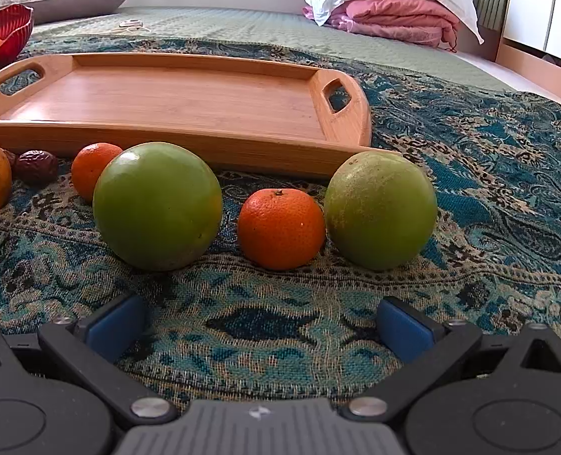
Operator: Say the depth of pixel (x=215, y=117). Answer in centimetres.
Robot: 29.7 cm
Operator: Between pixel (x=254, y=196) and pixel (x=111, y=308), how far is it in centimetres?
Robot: 8.8 cm
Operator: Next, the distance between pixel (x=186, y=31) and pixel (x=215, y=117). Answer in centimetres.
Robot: 64.6 cm
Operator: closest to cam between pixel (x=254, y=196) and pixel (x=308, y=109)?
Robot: pixel (x=254, y=196)
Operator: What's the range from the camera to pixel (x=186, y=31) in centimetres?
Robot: 79.2 cm
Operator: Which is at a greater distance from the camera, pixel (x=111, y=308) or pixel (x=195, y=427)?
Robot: pixel (x=111, y=308)
